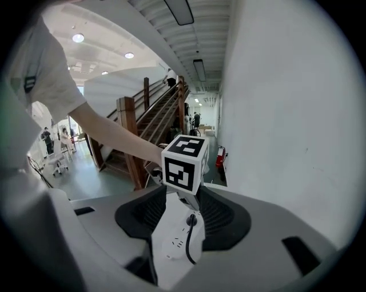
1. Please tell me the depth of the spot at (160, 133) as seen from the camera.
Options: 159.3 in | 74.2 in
74.2 in
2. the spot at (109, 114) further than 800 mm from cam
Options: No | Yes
Yes
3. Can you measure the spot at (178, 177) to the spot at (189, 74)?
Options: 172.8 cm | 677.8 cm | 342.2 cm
342.2 cm
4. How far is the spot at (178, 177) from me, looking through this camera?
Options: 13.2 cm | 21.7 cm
13.2 cm
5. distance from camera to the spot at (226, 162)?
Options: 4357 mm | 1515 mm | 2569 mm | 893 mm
1515 mm
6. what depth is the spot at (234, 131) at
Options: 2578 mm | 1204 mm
1204 mm
